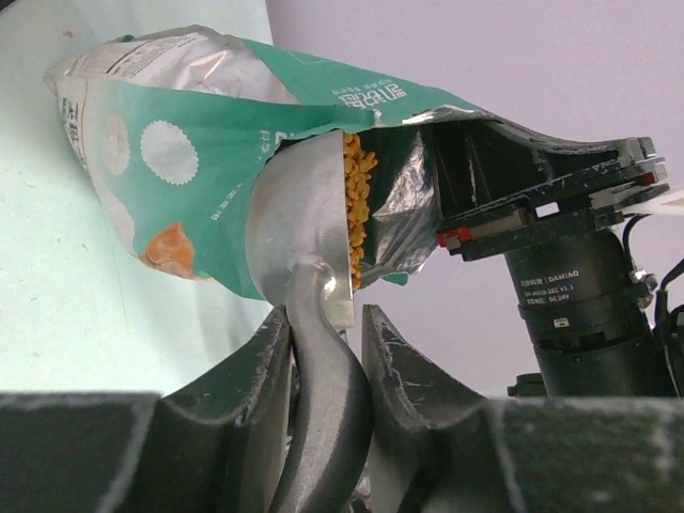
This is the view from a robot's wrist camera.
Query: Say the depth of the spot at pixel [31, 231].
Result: Around 39.0 cm
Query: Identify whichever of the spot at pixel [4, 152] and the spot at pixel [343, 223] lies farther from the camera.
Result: The spot at pixel [4, 152]
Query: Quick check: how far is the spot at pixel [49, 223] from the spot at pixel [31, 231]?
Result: Around 1.8 cm
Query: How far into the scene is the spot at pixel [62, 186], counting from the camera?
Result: Around 42.1 cm
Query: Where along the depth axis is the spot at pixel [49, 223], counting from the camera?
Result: Around 40.6 cm
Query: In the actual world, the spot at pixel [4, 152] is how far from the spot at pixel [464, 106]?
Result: Around 37.1 cm
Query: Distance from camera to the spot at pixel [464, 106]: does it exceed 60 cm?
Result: No
